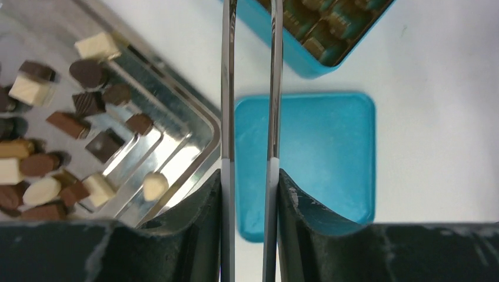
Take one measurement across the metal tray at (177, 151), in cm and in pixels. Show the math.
Physical span ≈ 16.6 cm
Opposite edges: (46, 150), (144, 44)
Span in pixels = √((144 − 46)² + (150 − 44)²) = 144 px
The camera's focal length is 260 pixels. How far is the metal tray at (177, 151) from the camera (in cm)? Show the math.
Depth = focal length × physical span ÷ span in pixels = 260 × 16.6 ÷ 144 = 30.0 cm
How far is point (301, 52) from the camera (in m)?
0.260
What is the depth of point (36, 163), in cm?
27.1
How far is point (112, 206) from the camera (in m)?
0.303
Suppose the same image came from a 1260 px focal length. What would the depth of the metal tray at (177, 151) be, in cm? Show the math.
Depth = focal length × physical span ÷ span in pixels = 1260 × 16.6 ÷ 144 = 145.2 cm
